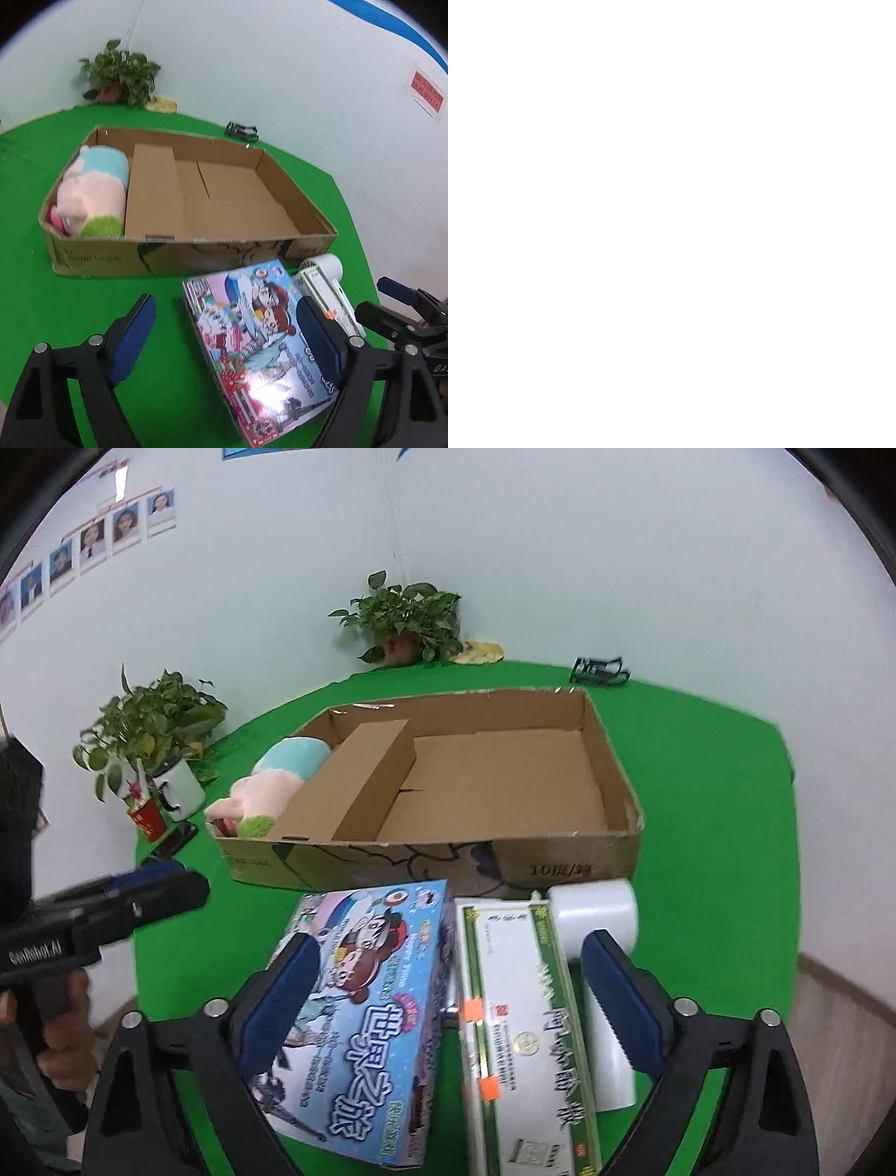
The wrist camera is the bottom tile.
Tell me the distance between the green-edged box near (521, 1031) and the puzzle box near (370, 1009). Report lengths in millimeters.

Approx. 82 millimeters.

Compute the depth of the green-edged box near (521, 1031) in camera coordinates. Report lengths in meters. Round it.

Approx. 0.16 meters.

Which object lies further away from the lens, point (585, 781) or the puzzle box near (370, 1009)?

Point (585, 781).

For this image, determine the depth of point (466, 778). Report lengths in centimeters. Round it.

Approx. 48 centimeters.

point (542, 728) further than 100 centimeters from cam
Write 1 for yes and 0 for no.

0

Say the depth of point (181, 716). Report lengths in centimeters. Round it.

Approx. 68 centimeters.

